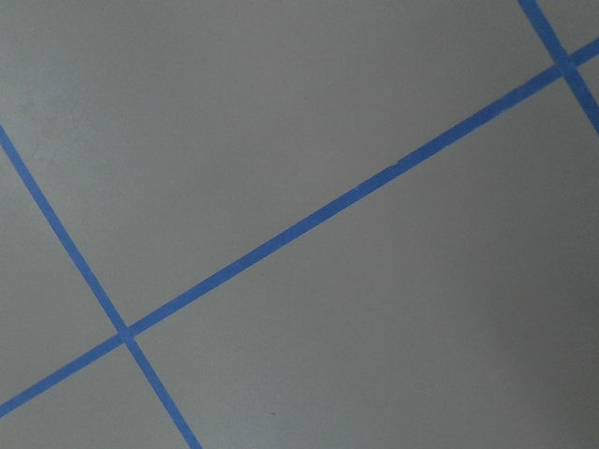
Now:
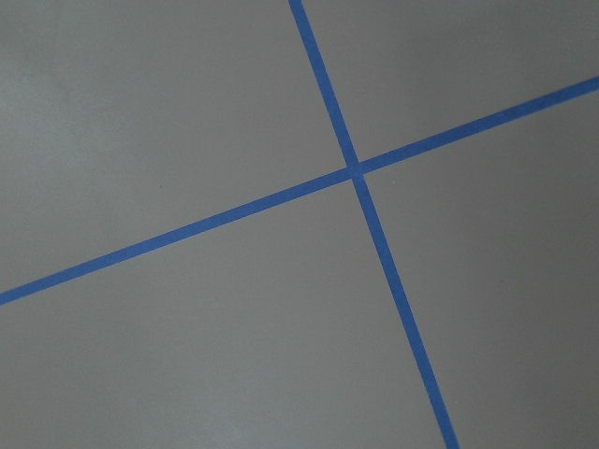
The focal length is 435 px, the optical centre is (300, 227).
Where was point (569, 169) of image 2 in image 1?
[312, 303]
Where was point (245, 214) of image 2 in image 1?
[46, 388]
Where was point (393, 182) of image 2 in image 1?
[161, 340]
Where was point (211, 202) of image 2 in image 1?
[16, 382]
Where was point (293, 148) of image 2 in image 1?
[69, 323]
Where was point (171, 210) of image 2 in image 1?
out of view
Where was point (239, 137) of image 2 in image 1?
[22, 321]
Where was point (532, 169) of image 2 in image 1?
[278, 308]
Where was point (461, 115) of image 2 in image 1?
[204, 269]
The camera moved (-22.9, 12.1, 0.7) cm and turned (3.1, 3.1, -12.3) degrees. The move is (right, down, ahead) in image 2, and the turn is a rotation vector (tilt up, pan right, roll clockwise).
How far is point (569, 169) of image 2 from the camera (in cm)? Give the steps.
Match in image 1: (312, 303)
Lens distortion: small
Corrected for the turn = (312, 303) rotated by (-3.1, -3.1, 12.3) degrees = (269, 326)
Parallax in x = 269 - 569 = -300 px
Pixels from centre = 269 - 300 = -31 px
Depth = (focal length * move right - pixels from centre * move ahead) / parallax = (435 * (-22.9) - (-31) * 0.7) / (-300) = (-9961.5 - (-21.7)) / (-300) = -9939.8 / (-300) = 33.1 cm
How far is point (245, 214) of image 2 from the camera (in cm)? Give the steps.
Match in image 1: (46, 388)
Lens distortion: small
Corrected for the turn = (46, 388) rotated by (-3.1, -3.1, 12.3) degrees = (-25, 357)
Parallax in x = -25 - 245 = -270 px
Pixels from centre = -25 - 300 = -325 px
Depth = (focal length * move right - pixels from centre * move ahead) / parallax = (435 * (-22.9) - (-325) * 0.7) / (-270) = (-9961.5 - (-227.5)) / (-270) = -9734 / (-270) = 36.1 cm
